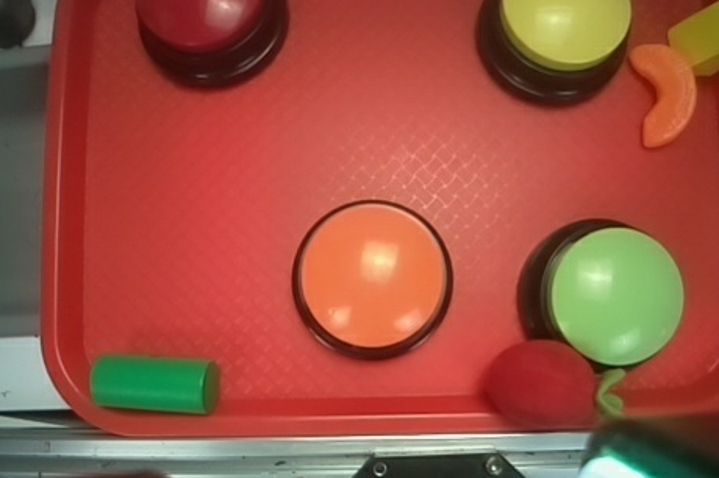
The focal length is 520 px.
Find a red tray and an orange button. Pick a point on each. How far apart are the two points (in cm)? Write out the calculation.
Red tray: at (388, 121), depth ≈ 29.0 cm
Orange button: at (372, 274), depth ≈ 25.6 cm
Offset in the image plane ≈ 9.0 cm
Depth offset = 29.0 - 25.6 = 3.4 cm
Distance = sqrt(offset in the image plane^2 + depth offset^2) = sqrt(9.0^2 + 3.4^2) = 9.6 cm
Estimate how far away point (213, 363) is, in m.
0.27
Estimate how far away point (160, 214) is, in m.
0.29
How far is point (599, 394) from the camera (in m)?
0.26
